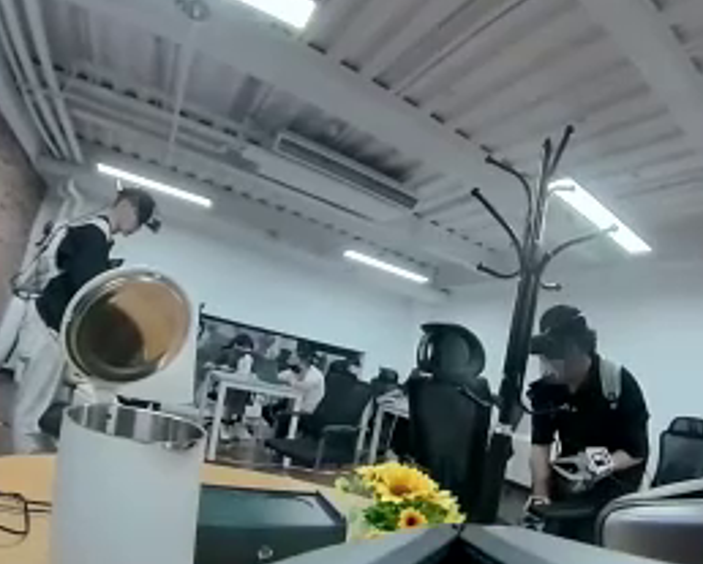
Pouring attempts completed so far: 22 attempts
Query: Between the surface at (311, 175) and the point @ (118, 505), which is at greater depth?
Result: surface at (311, 175)
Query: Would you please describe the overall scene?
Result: This is an indoor room with pale walls, a ribbed ceiling and long bright lights. A white cylindrical container stands in the foreground near some yellow flowers, with a dark coat stand and office chairs behind. Several people are in the room, including one standing on the left and one leaning forward on the right.
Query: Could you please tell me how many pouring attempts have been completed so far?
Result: 22 attempts
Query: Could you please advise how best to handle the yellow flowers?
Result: Gently, without crushing the petals.
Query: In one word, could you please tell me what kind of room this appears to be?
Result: Office
